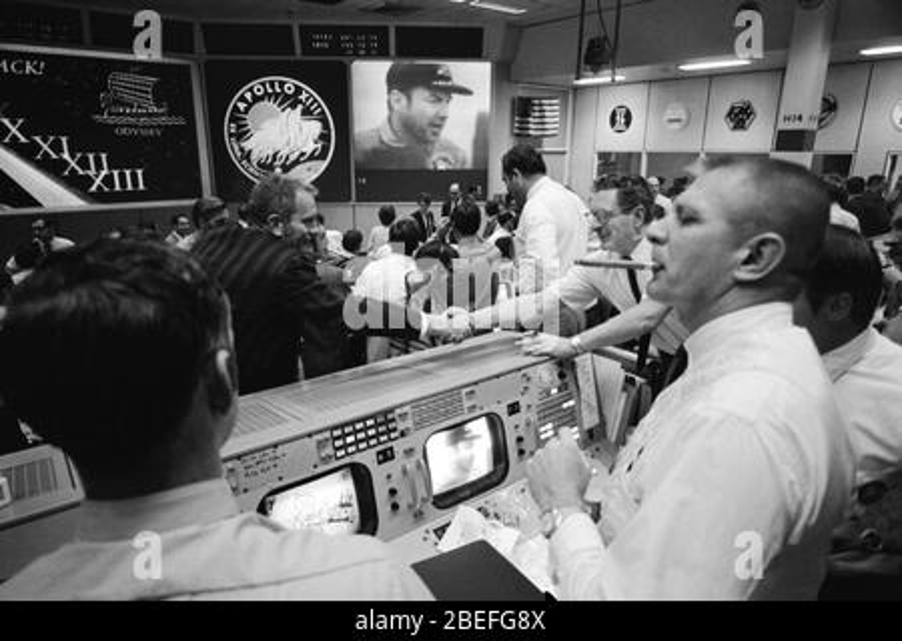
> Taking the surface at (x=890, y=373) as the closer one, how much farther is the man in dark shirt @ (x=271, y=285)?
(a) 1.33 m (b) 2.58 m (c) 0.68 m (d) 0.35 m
c
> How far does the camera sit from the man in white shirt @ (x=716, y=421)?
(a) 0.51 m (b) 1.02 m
b
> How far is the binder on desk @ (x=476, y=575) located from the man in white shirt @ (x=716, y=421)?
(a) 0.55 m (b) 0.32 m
a
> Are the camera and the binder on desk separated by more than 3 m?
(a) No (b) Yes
a
